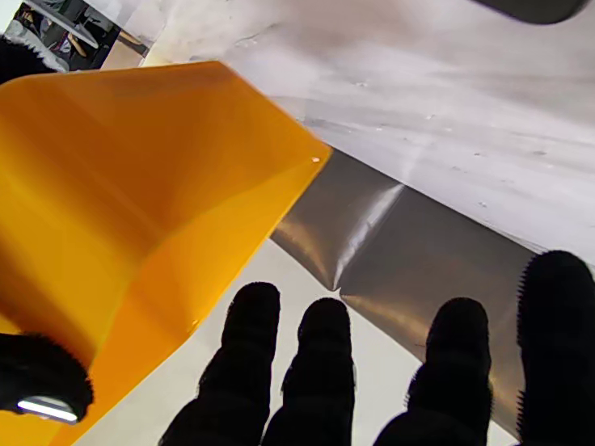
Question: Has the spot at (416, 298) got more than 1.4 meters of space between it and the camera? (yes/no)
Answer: No

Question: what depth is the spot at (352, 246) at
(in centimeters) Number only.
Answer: 61.7

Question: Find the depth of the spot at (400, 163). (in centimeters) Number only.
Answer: 49.0

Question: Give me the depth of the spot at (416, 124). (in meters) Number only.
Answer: 0.318

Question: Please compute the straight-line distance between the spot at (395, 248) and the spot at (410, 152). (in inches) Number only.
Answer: 8.0

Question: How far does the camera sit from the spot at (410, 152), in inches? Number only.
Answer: 16.2

